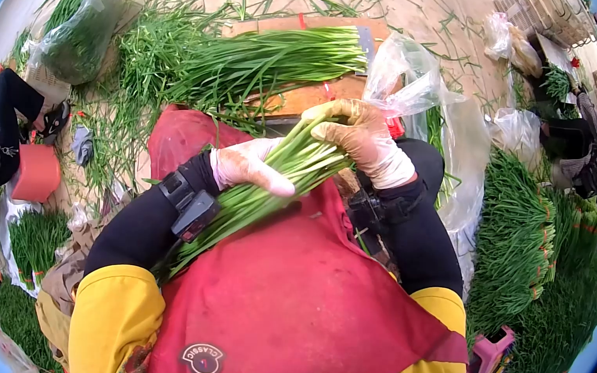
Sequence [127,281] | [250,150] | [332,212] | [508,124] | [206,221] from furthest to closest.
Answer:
1. [508,124]
2. [332,212]
3. [250,150]
4. [206,221]
5. [127,281]

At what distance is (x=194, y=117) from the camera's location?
0.44 metres

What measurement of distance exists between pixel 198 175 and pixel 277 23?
53.2 centimetres

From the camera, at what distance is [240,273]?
244 mm

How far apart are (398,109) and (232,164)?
39.0cm

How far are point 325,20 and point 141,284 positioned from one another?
0.75 meters

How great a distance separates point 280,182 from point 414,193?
0.17m

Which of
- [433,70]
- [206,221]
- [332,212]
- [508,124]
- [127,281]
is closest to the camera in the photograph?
[127,281]

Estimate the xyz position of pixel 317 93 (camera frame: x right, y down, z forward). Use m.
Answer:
(0.050, -0.238, 0.583)

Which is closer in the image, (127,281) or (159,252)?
(127,281)

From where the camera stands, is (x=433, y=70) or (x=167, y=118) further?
(x=433, y=70)

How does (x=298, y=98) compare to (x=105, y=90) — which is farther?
(x=105, y=90)

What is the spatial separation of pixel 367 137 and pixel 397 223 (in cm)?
12.3

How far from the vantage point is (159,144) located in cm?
39.8

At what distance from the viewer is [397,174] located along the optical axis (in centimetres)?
27.9

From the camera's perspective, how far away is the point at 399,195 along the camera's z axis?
0.29 m

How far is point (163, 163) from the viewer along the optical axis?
397mm

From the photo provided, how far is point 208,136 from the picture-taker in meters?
0.42

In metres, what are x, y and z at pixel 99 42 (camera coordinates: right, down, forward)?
(-0.930, -0.661, 0.681)

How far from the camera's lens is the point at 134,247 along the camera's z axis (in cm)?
25.1

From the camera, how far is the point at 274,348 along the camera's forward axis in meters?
0.17

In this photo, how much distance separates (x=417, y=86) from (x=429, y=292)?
0.44 meters

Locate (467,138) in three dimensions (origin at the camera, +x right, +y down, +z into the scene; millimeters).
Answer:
(563, -144, 642)
